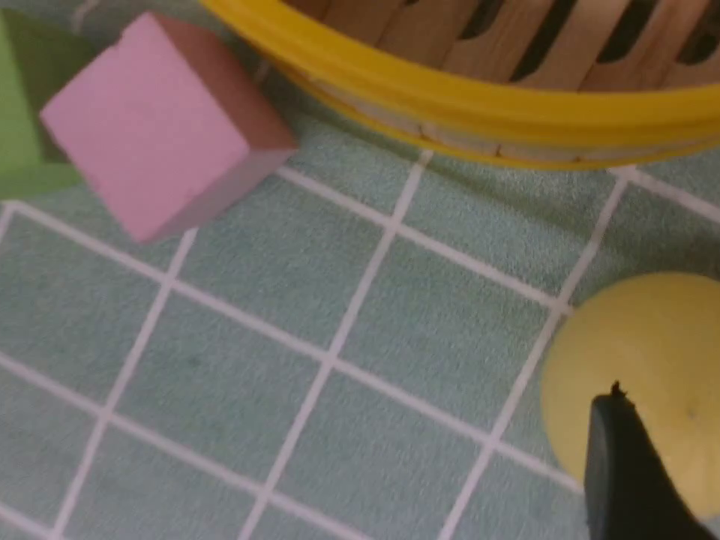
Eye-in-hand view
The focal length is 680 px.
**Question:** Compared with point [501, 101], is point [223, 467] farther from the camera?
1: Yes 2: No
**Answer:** 1

